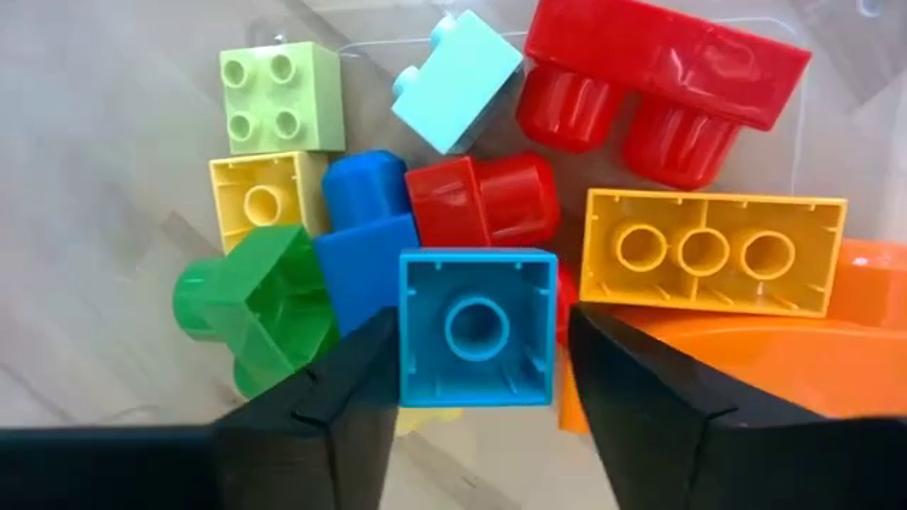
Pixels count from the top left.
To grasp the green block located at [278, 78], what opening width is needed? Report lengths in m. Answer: 0.04 metres
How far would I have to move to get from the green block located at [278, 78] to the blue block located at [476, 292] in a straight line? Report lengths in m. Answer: 0.10 metres
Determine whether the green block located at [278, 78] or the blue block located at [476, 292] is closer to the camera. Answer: the blue block
